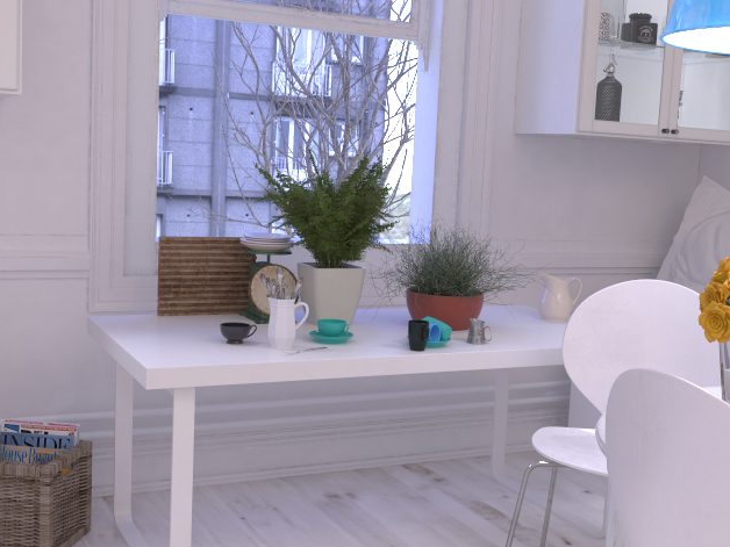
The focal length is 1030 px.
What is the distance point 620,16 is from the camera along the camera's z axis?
3555 mm

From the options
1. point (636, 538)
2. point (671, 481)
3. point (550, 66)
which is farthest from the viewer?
point (550, 66)

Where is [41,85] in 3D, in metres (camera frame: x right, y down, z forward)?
(-0.97, -0.57, 3.18)

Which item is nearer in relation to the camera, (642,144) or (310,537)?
(310,537)

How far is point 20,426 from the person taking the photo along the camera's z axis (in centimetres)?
300

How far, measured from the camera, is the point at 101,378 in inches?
132

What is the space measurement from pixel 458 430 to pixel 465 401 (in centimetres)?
11

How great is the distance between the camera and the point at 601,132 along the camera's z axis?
11.8 ft

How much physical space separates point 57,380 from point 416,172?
151cm

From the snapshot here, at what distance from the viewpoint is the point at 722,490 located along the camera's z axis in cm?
139

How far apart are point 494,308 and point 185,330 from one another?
1163 millimetres

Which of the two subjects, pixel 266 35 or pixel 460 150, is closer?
pixel 460 150

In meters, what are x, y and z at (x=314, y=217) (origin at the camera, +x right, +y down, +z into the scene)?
(-0.14, -0.16, 2.92)

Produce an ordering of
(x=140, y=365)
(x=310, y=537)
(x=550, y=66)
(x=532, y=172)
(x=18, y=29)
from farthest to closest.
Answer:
(x=532, y=172), (x=550, y=66), (x=310, y=537), (x=18, y=29), (x=140, y=365)

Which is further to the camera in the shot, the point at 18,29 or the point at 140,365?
the point at 18,29

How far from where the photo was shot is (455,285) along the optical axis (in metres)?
3.07

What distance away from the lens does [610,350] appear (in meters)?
2.68

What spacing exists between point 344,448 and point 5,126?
5.19ft

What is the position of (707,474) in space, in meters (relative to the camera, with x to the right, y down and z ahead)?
(0.48, 0.28, 1.40)

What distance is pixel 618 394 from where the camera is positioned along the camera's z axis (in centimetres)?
160

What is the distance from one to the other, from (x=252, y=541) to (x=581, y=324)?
1.14 metres

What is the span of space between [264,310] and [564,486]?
4.29 ft

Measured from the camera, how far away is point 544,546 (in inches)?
109
